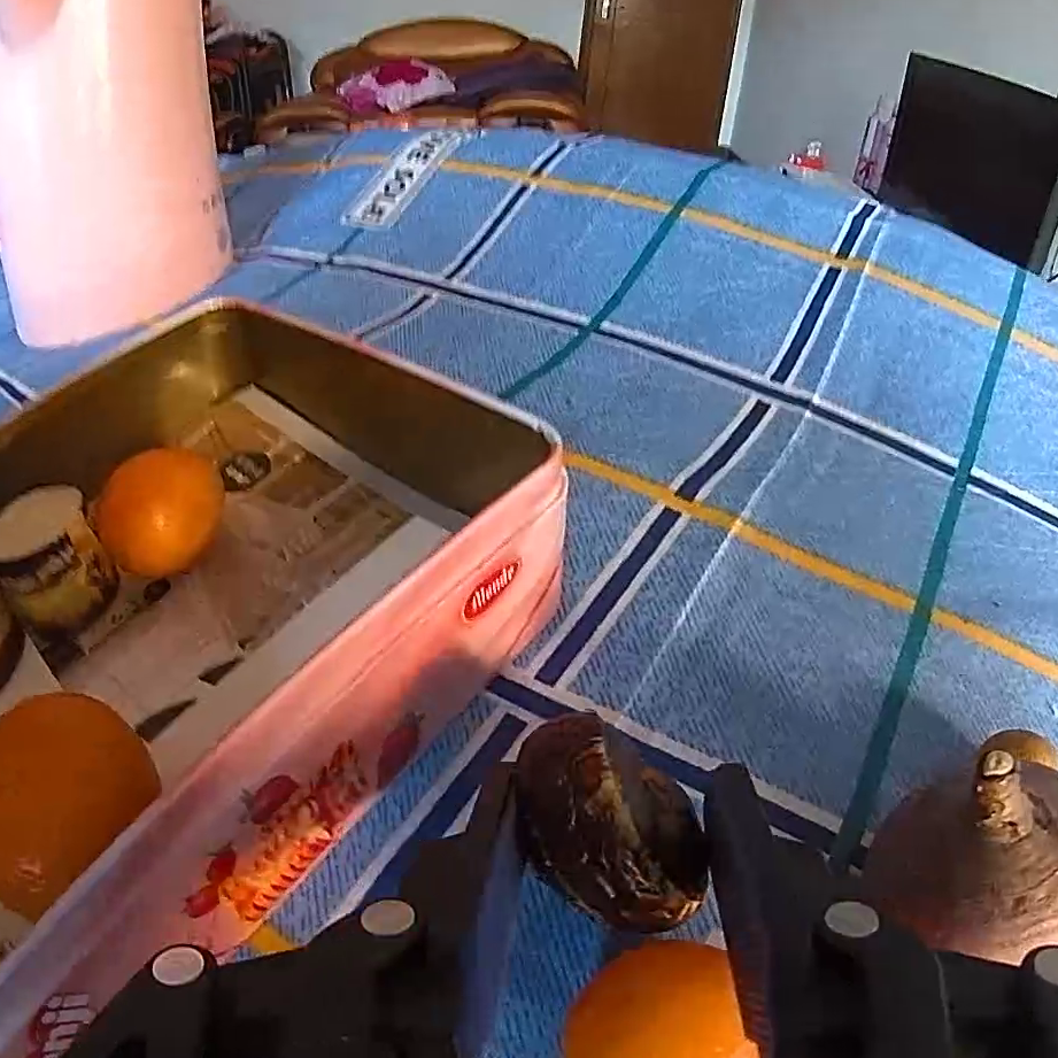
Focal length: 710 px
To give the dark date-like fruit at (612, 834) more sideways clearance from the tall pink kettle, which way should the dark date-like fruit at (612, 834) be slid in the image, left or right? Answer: Right.
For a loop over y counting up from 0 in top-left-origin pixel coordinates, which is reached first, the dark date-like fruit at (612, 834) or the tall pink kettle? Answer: The tall pink kettle.
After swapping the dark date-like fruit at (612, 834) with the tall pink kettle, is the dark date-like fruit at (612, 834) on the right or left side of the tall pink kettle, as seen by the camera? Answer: Left.
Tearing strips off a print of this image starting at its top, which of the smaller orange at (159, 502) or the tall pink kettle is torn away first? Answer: The tall pink kettle.
